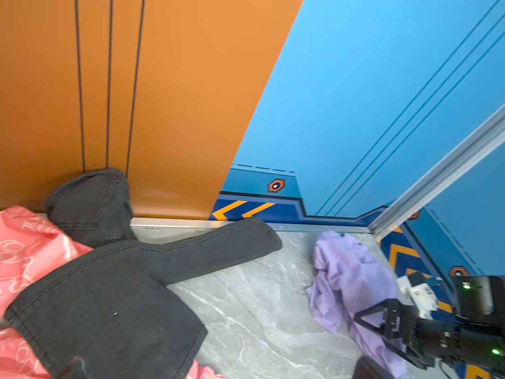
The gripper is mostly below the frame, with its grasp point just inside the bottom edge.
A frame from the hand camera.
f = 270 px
Estimate how far the dark grey garment at <101, 311> sits to the left or right of the gripper tips.
(A) left: 15.2 centimetres (B) right: 15.2 centimetres
(A)

Quick check: fingertips to the dark grey garment at <101, 311>, along the approach axis, how far?
(A) 19.3 centimetres (B) 36.8 centimetres
(A)

